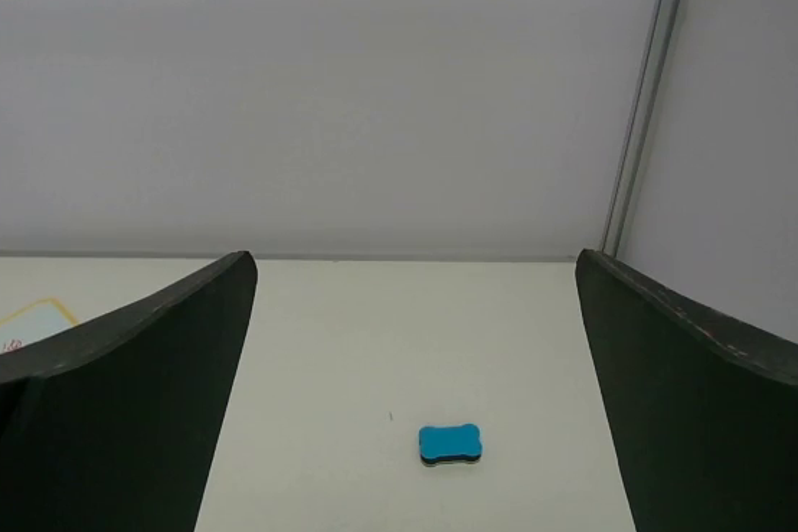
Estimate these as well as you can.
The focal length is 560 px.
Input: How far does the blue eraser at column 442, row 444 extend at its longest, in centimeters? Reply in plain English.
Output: The length of the blue eraser at column 442, row 444 is about 7.0 centimetres.
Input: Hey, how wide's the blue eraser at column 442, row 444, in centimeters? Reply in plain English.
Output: Measured across, the blue eraser at column 442, row 444 comes to 3.8 centimetres.
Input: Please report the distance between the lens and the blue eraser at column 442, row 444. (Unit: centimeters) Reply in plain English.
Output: From the lens, the blue eraser at column 442, row 444 is about 64.7 centimetres away.
